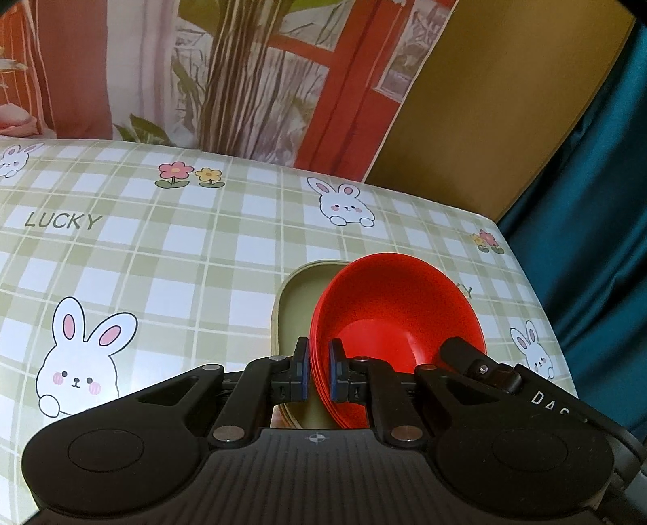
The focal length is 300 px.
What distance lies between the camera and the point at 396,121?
1.229ft

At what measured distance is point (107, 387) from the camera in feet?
0.53

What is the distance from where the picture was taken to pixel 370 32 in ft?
0.87

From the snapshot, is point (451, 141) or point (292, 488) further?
point (451, 141)

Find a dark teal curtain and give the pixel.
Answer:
(599, 210)

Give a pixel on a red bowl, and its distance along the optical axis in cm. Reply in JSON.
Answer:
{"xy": [400, 319], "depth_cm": 20.6}

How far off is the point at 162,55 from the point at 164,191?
0.18 meters

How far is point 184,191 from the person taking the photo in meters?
0.29

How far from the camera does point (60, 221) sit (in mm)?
214

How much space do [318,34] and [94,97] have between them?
1.027 ft

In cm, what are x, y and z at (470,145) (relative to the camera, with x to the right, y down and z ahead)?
(25.5, -21.1, 42.6)

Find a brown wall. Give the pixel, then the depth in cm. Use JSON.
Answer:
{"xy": [506, 101], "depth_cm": 34.9}

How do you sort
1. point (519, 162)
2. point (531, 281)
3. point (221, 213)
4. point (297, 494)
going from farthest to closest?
point (531, 281) → point (519, 162) → point (221, 213) → point (297, 494)

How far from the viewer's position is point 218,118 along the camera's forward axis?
35.7 cm

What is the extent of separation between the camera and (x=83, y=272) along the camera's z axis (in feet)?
0.65

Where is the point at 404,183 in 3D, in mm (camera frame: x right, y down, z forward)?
(148, -150, 481)

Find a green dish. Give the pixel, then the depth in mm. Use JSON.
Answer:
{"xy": [297, 291], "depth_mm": 223}

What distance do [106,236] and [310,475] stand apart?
0.894 ft

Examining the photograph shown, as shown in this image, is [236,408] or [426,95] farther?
[426,95]

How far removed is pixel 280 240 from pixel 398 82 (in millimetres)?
257

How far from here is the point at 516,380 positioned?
112 millimetres
